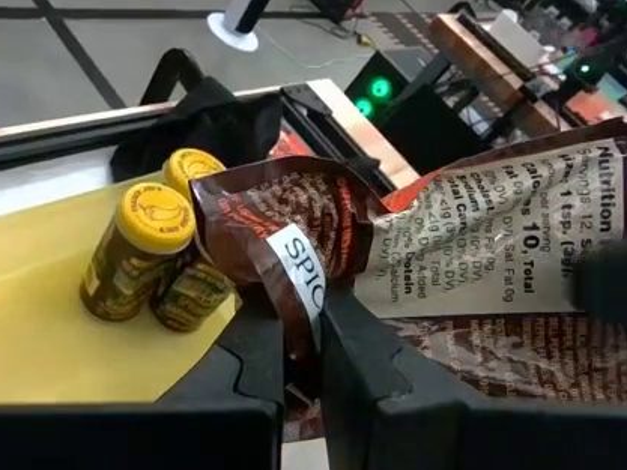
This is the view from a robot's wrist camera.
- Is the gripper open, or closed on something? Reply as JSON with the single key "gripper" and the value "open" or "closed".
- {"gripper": "closed"}
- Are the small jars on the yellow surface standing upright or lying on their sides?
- standing upright
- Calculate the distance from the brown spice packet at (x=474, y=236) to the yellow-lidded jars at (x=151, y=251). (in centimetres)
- I'd say 21.5cm.
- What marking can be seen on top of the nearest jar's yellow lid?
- a pepper-like design with lettering
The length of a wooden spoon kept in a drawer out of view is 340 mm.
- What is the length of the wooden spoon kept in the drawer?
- The wooden spoon is 340 mm long.
